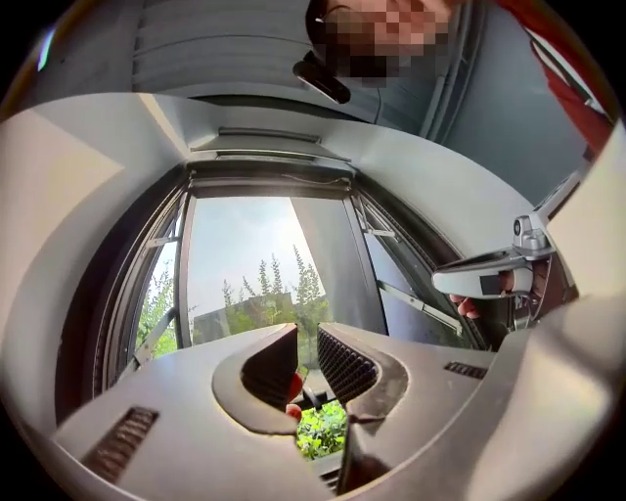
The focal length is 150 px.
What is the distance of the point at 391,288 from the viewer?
475 millimetres

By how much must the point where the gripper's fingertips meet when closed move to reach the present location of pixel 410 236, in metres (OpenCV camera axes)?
(0.277, -0.096, 0.266)

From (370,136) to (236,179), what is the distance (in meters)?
0.590

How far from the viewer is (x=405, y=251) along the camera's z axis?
16.61 inches

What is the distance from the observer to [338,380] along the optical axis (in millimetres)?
72

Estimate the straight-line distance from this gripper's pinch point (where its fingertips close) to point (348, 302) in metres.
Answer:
0.448

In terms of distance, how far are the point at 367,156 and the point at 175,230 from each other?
0.795 m

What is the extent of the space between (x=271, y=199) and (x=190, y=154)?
389 mm

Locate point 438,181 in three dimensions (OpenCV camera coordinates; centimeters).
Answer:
(36.6, -20.0, 32.1)

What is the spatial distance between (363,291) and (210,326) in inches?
21.01

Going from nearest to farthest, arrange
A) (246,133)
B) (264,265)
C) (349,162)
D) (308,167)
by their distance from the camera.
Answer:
(264,265), (308,167), (349,162), (246,133)

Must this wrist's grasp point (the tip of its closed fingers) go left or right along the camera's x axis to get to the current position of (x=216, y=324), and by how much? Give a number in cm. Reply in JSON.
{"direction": "left", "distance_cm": 28.1}

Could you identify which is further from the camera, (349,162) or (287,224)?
(349,162)

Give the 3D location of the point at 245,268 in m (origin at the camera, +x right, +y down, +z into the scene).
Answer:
(-0.206, 0.055, 0.445)

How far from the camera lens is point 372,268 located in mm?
546

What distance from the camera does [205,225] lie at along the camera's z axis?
43.9cm

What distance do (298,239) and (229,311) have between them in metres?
0.339

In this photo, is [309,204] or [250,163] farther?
[309,204]

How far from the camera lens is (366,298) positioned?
538mm

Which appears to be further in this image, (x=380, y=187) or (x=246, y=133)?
(x=246, y=133)

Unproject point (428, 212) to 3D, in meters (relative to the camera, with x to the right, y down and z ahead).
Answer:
(0.357, -0.117, 0.369)

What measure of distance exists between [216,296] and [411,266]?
60.5 centimetres

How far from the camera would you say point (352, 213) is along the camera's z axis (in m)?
0.618

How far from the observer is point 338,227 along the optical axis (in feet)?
2.021

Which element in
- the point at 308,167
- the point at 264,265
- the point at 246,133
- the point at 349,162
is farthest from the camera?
the point at 246,133

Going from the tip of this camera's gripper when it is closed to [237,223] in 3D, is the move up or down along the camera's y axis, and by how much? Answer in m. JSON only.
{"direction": "up", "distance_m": 0.150}

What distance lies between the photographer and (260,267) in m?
0.465
